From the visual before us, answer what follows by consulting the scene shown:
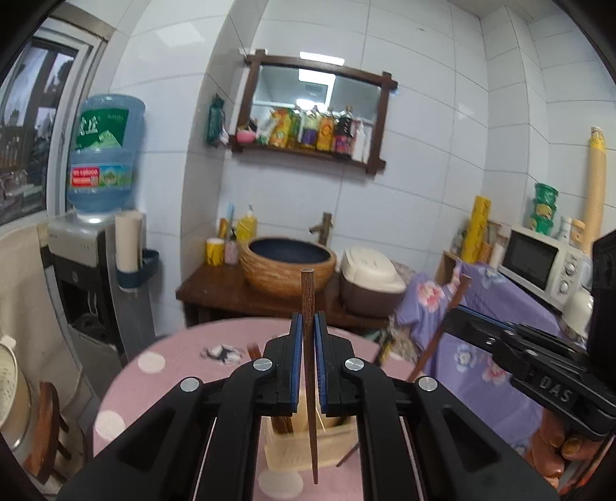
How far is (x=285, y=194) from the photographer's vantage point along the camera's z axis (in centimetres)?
111.4

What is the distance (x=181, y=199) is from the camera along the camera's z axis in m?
0.71

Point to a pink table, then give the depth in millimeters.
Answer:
(162, 370), 408 millimeters

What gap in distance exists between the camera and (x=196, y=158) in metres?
0.74

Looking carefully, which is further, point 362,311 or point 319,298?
point 319,298

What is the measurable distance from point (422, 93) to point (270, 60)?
82.0cm

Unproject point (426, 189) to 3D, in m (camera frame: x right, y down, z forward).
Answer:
(0.636, -0.371, 1.129)

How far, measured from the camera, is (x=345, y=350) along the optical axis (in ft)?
0.28

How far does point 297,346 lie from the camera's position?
8.8 cm

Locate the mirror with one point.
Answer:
(317, 101)

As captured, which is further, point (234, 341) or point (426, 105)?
point (426, 105)

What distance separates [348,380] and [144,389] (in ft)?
1.64

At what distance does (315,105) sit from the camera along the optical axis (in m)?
0.95

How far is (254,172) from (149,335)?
2.950 feet

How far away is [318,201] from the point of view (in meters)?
1.13

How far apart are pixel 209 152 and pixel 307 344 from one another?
0.97m

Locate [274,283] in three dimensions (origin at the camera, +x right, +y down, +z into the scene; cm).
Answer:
(-11.6, 8.5, 79.6)

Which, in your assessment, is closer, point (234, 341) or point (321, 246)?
point (234, 341)

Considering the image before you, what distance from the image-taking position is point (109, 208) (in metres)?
0.55
